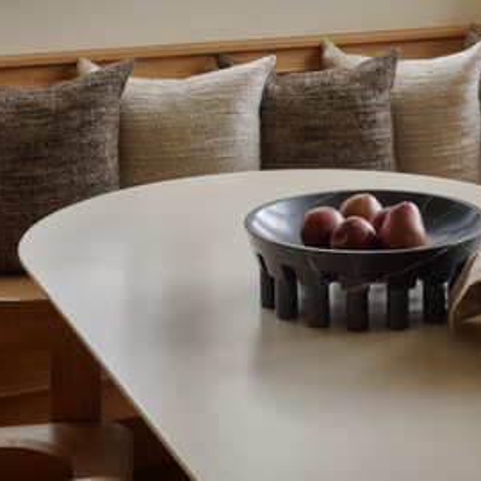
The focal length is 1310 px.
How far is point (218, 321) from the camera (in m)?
1.907
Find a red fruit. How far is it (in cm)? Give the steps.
Location: (355, 236)
Edge pixels: (332, 236), (378, 237)
Size in pixels = √((378 − 332)² + (237 − 236)²) = 46 px
Actual size ≈ 6.7 cm
Distance from the camera = focal length × actual size ÷ size in pixels = 1310 × 6.7 ÷ 46 = 190.8 cm
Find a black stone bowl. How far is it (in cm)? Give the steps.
Location: (362, 266)
Edge pixels: (259, 264), (480, 248)
Size in pixels = √((480 − 259)² + (264 − 248)²) = 222 px
Actual size ≈ 31.9 cm
Distance from the camera = focal length × actual size ÷ size in pixels = 1310 × 31.9 ÷ 222 = 188.2 cm
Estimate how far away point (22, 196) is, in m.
2.993
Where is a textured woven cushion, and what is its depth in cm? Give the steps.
Location: (189, 123)
Edge pixels: (120, 141), (259, 105)
Size in pixels = √((259 − 120)² + (141 − 105)²) = 144 px
Actual size ≈ 35.6 cm
Distance from the camera = focal length × actual size ÷ size in pixels = 1310 × 35.6 ÷ 144 = 323.9 cm
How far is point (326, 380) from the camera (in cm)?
172.8
